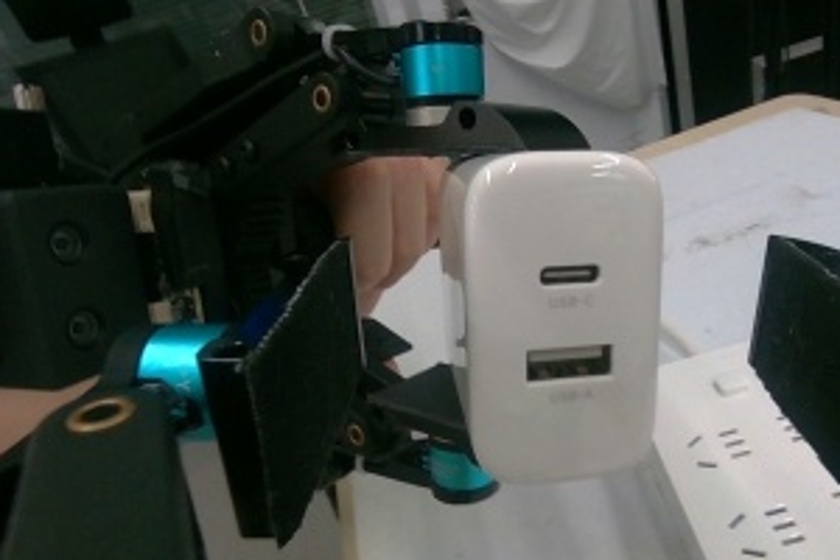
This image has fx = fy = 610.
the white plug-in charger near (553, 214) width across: 3.0 cm
